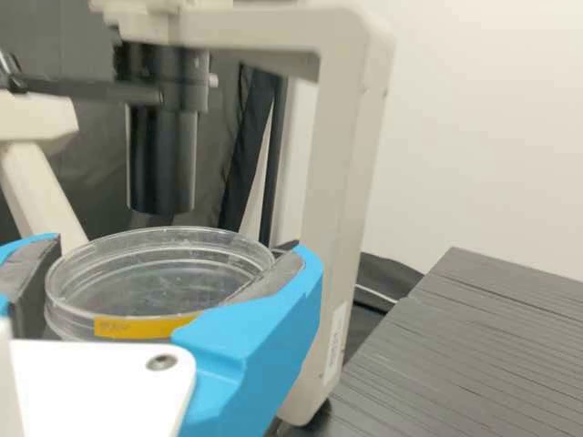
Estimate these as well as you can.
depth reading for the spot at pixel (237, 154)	1253 millimetres
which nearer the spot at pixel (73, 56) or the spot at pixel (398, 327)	the spot at pixel (398, 327)
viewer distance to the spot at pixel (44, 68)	737 millimetres
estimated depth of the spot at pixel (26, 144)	347 millimetres
